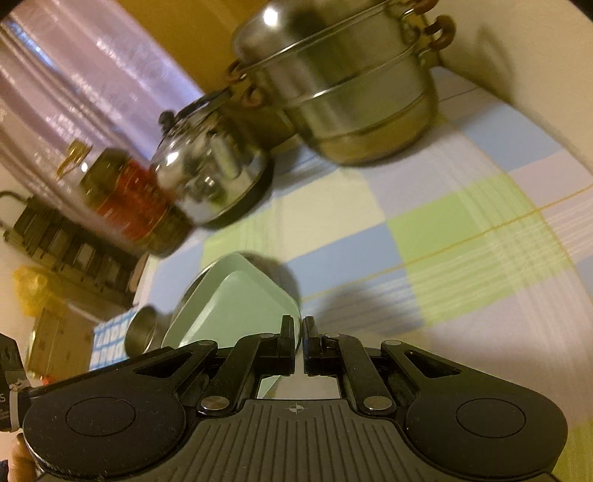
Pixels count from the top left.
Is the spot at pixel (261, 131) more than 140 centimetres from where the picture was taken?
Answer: no
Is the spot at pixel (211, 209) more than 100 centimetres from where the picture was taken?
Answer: no
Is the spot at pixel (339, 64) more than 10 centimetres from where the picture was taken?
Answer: yes
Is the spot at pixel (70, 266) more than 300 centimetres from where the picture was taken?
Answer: no
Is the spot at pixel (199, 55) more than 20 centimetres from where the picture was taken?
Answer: yes
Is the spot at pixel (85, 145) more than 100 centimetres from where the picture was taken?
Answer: no
